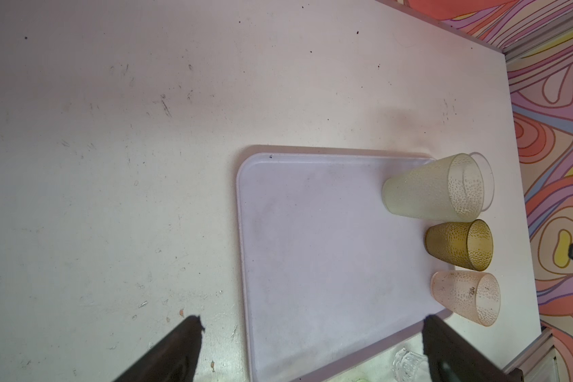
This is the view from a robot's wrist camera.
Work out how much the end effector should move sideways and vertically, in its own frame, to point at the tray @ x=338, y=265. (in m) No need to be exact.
right: 0.04, down: 0.13
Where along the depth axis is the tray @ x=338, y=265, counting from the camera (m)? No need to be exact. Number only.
0.32
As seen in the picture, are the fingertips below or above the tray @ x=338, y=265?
below
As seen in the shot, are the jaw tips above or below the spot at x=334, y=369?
above
